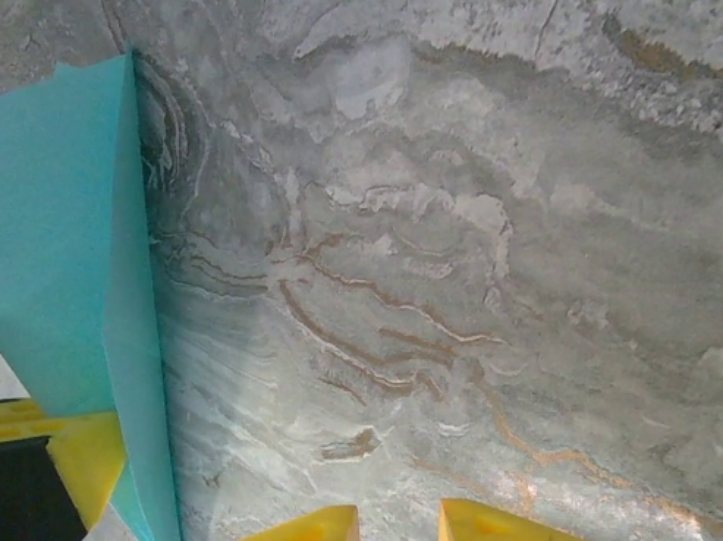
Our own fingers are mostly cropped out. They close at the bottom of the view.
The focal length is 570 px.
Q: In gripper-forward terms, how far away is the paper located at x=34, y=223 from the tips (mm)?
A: 130 mm from the fingertips.
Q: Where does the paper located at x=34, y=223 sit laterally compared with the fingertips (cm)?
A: Probably 13.0 cm to the left.
